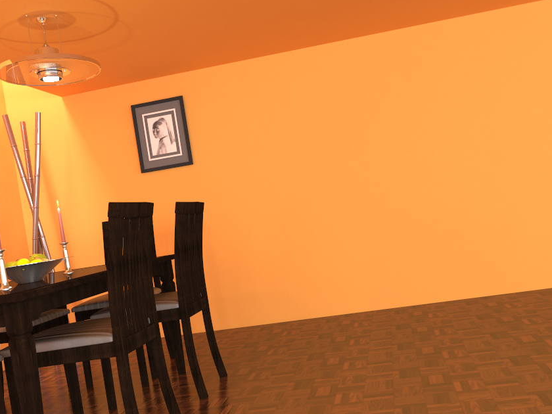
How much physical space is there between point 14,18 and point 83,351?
1.60 meters

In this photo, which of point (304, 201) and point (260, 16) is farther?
point (304, 201)

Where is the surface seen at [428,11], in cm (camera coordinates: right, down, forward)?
(88, -113, 335)

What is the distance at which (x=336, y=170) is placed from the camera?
369 centimetres

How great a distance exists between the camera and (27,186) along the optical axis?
375 cm

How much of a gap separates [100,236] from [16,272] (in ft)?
6.02

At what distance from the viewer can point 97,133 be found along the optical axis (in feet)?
13.1

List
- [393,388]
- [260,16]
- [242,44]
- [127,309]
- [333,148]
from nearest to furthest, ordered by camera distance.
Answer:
[127,309], [393,388], [260,16], [242,44], [333,148]

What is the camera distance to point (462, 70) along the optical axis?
3543 mm

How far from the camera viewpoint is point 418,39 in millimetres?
3591

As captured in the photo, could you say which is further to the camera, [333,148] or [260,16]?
[333,148]

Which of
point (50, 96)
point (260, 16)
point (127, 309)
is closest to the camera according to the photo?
point (127, 309)

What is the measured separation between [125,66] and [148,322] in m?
2.02

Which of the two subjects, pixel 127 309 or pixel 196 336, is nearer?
pixel 127 309

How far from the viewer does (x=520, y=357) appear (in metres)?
2.19

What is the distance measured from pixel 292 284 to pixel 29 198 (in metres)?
1.75

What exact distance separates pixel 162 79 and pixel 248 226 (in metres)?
1.13

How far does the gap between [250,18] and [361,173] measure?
1.19 meters

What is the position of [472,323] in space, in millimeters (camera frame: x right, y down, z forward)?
(985, 583, 2872)

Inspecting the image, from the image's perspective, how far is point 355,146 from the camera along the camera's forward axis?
367cm

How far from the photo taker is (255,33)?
10.8 ft

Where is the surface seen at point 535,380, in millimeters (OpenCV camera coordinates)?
(870, 583, 1916)

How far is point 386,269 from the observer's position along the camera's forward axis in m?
3.64
